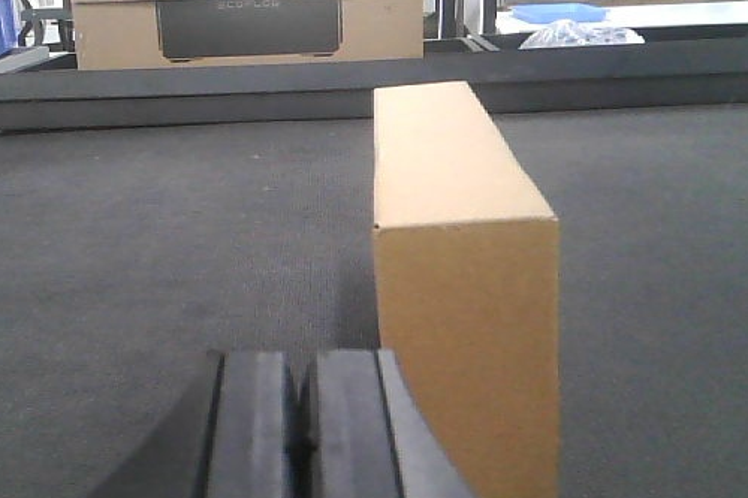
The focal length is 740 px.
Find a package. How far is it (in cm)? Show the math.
Location: (467, 229)
Edges: (381, 332), (557, 330)
Span in the image = sqrt((557 - 381)**2 + (332 - 330)**2) = 176 px
Actual span ~ 4.9 cm
Distance = focal length * actual span / span in the image = 740 * 4.9 / 176 = 20.6 cm
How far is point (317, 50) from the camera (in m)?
0.986
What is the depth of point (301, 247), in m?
0.576
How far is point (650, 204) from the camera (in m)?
0.628
